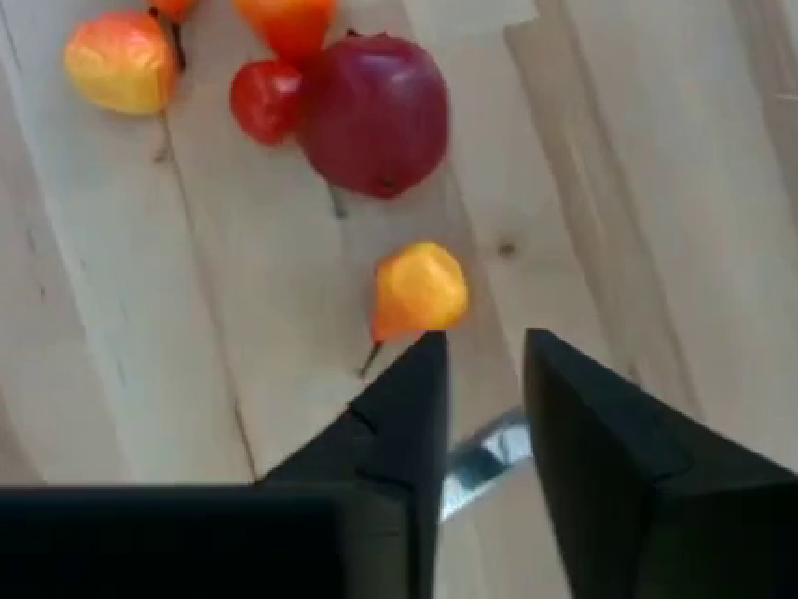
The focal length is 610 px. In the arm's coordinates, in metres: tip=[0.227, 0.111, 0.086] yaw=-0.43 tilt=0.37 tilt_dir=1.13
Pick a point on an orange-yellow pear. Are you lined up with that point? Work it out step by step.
Orange-yellow pear: at (414, 292)
Where the gripper would land: (470, 319)
Offset right in the picture: about -0.018 m
Offset up in the picture: about 0.010 m
Picture right, in the arm's axes = (cos(yaw), sin(yaw)) = (cos(-0.43), sin(-0.43)) = (0.909, -0.417)
Picture up, in the arm's axes = (-sin(yaw), cos(yaw)) = (0.417, 0.909)
Move = offset right * picture right + offset up * picture up = -0.018 * (0.909, -0.417) + 0.010 * (0.417, 0.909) = (-0.012, 0.017) m
Target = tip + move = (0.227, 0.111) + (-0.012, 0.017) = (0.215, 0.128) m
Distance to move = sqrt((-0.012)^2 + 0.017^2) = 0.021 m
Lined up (within 0.02 m)? 0.021 >= 0.02, so no
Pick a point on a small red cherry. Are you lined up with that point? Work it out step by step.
Small red cherry: at (265, 96)
Where the gripper would land: (470, 319)
Offset right in the picture: about -0.063 m
Offset up in the picture: about 0.069 m
Picture right, in the arm's axes = (cos(yaw), sin(yaw)) = (cos(-0.43), sin(-0.43)) = (0.909, -0.417)
Picture up, in the arm's axes = (-sin(yaw), cos(yaw)) = (0.417, 0.909)
Move = offset right * picture right + offset up * picture up = -0.063 * (0.909, -0.417) + 0.069 * (0.417, 0.909) = (-0.028, 0.089) m
Target = tip + move = (0.227, 0.111) + (-0.028, 0.089) = (0.199, 0.200) m
Distance to move = sqrt((-0.028)^2 + 0.089^2) = 0.093 m
Lined up (within 0.02 m)? 0.093 >= 0.02, so no
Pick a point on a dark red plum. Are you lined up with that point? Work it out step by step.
Dark red plum: at (375, 111)
Where the gripper would land: (470, 319)
Offset right in the picture: about -0.028 m
Offset up in the picture: about 0.060 m
Picture right, in the arm's axes = (cos(yaw), sin(yaw)) = (cos(-0.43), sin(-0.43)) = (0.909, -0.417)
Picture up, in the arm's axes = (-sin(yaw), cos(yaw)) = (0.417, 0.909)
Move = offset right * picture right + offset up * picture up = -0.028 * (0.909, -0.417) + 0.060 * (0.417, 0.909) = (0.000, 0.066) m
Target = tip + move = (0.227, 0.111) + (0.000, 0.066) = (0.227, 0.177) m
Distance to move = sqrt(0.000^2 + 0.066^2) = 0.066 m
Lined up (within 0.02 m)? 0.066 >= 0.02, so no
